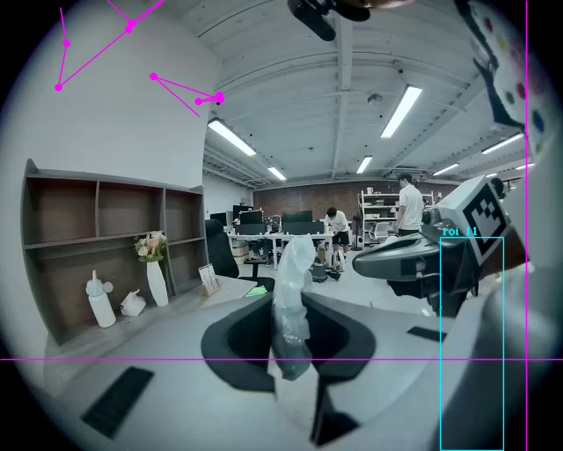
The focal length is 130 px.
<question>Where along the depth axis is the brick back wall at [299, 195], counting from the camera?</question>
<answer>Around 5.15 meters</answer>
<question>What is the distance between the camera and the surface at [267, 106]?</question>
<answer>Around 1.69 meters</answer>
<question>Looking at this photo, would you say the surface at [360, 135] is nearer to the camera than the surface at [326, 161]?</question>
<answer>Yes</answer>
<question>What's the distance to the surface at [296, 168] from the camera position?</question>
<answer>Around 4.51 meters</answer>
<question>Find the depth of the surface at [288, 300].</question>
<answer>Around 0.09 meters</answer>
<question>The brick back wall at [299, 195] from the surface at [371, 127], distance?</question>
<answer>Around 3.42 meters</answer>
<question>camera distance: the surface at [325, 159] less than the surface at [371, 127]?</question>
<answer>No</answer>
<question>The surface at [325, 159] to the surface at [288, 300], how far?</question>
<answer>Around 4.49 meters</answer>
